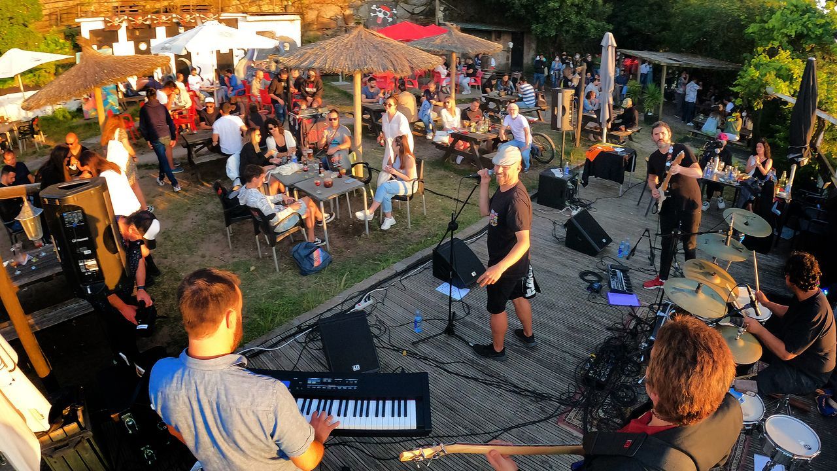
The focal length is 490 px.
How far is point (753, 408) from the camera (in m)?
3.664
